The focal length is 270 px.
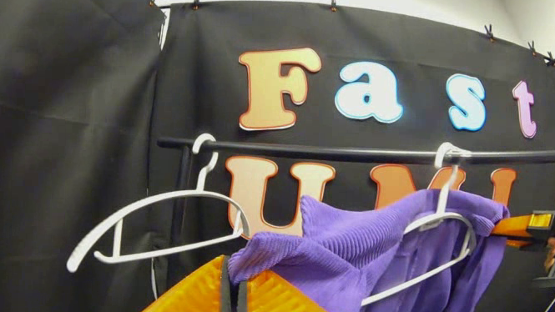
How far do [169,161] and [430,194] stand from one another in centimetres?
74.6

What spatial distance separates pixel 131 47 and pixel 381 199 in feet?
3.18

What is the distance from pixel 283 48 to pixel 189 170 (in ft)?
2.19

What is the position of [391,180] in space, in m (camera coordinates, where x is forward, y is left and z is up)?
(0.740, -0.337, -0.088)

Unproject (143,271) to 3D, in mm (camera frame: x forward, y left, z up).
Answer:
(737, 425, -455)

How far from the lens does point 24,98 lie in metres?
0.36

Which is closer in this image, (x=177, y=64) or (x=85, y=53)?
(x=85, y=53)

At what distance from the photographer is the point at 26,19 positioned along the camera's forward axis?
31.6 centimetres

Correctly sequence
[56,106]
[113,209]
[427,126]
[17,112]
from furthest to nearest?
[427,126] > [113,209] > [56,106] > [17,112]

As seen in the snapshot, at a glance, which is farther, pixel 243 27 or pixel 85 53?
pixel 243 27

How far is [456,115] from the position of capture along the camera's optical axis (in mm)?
765

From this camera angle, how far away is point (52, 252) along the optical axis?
421 millimetres

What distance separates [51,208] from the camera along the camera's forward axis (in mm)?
433

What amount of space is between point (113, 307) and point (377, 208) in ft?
2.83

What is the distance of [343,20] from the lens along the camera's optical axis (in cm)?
85.2

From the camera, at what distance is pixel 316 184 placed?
2.473 feet

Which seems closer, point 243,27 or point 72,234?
point 72,234

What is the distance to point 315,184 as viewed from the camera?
75.4 centimetres

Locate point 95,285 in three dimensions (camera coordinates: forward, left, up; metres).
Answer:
(0.532, 0.479, -0.433)

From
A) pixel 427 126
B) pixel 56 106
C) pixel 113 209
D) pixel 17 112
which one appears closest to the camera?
pixel 17 112

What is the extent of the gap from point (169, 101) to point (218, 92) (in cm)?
17.9

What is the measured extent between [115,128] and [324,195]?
641mm

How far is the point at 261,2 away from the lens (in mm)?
903
